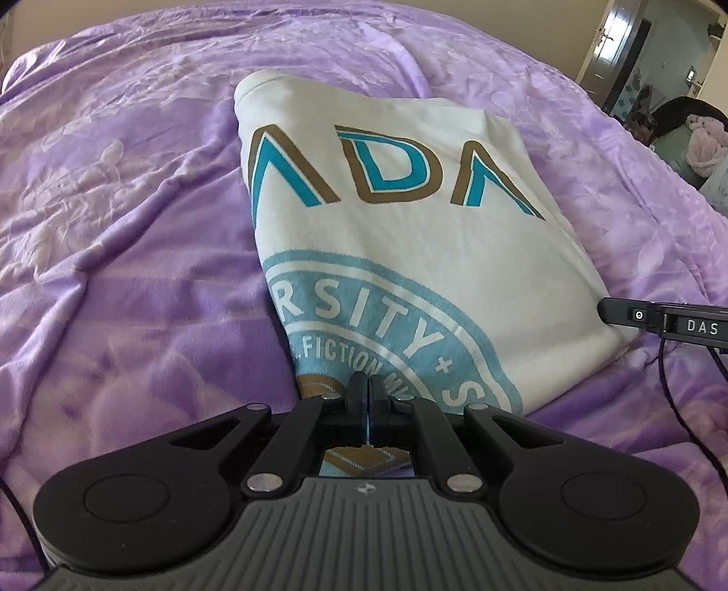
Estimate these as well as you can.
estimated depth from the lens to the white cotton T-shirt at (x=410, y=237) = 17.7 cm
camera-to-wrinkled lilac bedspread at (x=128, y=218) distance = 16.6 cm
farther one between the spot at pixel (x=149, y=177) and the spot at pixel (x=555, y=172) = The spot at pixel (x=555, y=172)
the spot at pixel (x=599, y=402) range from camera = 16.3 cm
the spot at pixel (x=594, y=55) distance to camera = 157.1 cm
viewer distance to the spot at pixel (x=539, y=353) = 16.3 cm
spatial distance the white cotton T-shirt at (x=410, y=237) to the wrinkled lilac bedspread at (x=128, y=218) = 17.0 cm
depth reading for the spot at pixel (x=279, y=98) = 22.1 cm
